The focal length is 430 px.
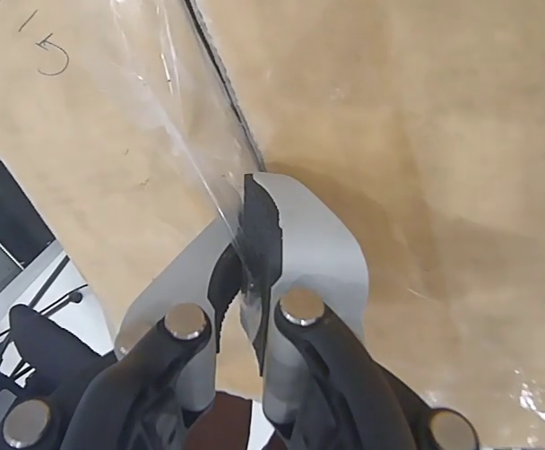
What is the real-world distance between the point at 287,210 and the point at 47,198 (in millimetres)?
122

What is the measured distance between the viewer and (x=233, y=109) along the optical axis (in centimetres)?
12.0

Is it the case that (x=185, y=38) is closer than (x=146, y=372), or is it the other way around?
(x=146, y=372)

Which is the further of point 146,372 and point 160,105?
point 160,105

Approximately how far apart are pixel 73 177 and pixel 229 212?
0.262 ft

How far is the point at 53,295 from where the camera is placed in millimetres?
1760

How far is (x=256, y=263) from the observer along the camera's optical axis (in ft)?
0.357

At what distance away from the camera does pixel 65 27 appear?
12.1 cm

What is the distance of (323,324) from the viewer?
0.084 meters

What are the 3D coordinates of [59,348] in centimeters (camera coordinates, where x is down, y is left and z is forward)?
(37.5, 65.3, 127.5)

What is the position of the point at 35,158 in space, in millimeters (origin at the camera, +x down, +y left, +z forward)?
(-26, 94, 162)

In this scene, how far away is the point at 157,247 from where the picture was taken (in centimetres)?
17.0

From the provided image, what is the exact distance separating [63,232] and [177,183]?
0.242 ft

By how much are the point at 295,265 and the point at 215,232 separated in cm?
2.9

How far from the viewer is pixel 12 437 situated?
2.57 inches

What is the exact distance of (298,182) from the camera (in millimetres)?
116

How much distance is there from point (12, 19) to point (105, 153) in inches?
2.00

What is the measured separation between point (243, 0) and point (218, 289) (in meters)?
0.071

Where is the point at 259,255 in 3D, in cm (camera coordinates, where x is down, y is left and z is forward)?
(0.8, 0.4, 10.7)

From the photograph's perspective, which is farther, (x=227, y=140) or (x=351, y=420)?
(x=227, y=140)

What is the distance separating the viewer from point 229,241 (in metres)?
0.112
